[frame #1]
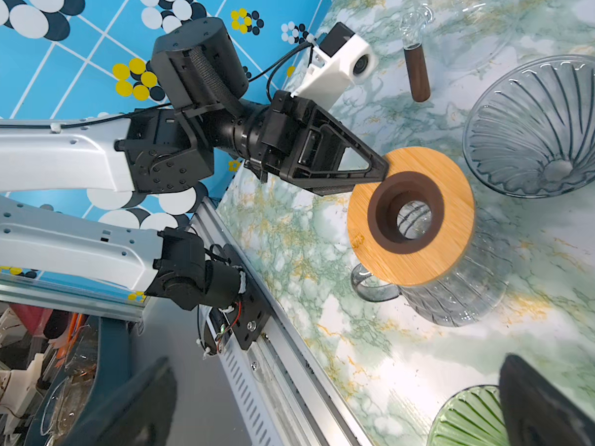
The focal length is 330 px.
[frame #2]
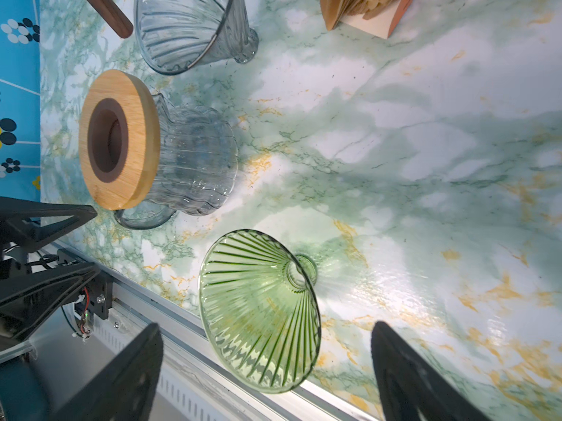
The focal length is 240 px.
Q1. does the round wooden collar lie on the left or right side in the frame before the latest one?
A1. Right

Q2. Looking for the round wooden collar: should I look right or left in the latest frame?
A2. Left

